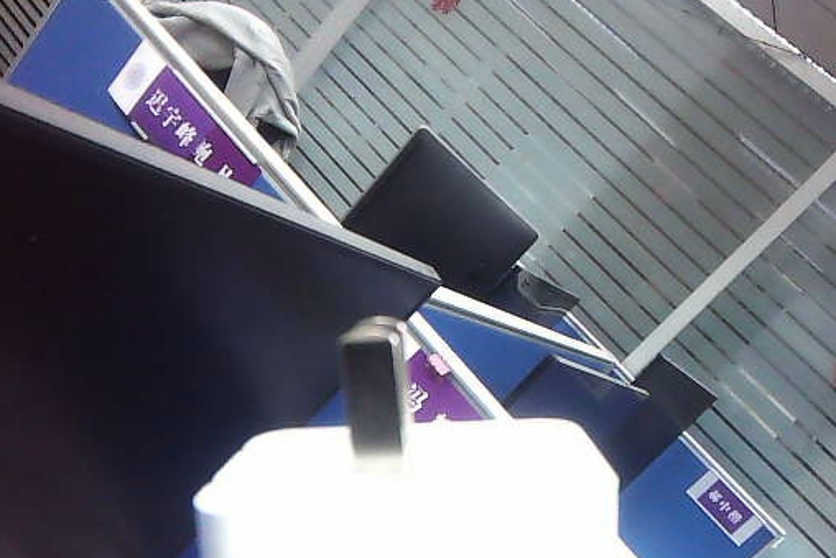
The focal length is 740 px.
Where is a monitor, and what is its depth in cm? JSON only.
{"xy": [425, 208], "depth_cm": 120.7}
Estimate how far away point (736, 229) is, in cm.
171.5
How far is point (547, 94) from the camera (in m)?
1.92
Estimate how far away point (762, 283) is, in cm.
167.9
